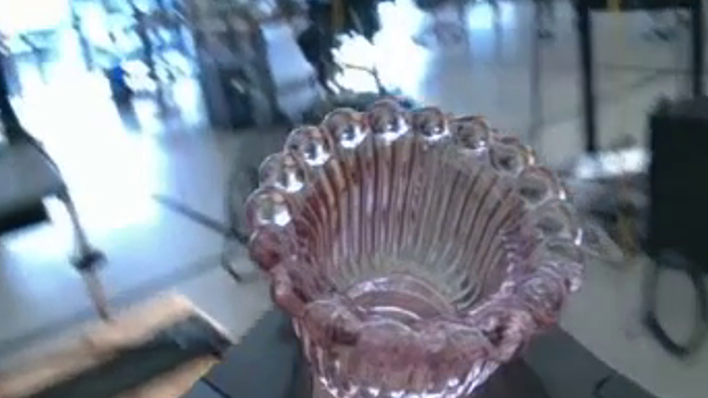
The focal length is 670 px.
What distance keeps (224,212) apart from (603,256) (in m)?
1.89

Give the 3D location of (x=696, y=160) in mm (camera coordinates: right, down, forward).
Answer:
(1115, -125, 2246)

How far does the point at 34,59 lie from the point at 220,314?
344.4 cm

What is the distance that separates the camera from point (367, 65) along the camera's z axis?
4958 mm

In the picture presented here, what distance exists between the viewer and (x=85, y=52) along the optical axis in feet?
16.96

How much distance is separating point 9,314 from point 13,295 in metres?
0.20

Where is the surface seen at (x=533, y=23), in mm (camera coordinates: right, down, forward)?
(1479, -1455, 5684)

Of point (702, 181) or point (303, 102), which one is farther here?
point (303, 102)

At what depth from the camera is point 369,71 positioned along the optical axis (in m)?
4.97

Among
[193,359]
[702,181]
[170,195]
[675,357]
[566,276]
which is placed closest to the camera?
[566,276]

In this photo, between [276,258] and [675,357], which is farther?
[675,357]

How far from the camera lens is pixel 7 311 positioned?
111.94 inches

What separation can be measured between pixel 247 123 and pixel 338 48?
896 millimetres

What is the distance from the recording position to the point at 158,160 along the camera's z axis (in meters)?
4.68

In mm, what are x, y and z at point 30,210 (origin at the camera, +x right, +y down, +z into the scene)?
(-502, 17, 1013)

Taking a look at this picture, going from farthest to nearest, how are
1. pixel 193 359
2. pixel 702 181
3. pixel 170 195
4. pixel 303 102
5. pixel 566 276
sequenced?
pixel 303 102, pixel 170 195, pixel 702 181, pixel 193 359, pixel 566 276

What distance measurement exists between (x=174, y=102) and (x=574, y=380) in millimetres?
5626

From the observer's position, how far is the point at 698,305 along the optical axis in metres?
2.11

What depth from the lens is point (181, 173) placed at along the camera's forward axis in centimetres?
433.0

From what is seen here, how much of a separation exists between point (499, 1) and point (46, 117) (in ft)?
12.23

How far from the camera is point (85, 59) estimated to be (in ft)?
16.94

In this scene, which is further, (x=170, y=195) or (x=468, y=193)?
(x=170, y=195)

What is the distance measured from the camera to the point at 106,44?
5.20 metres
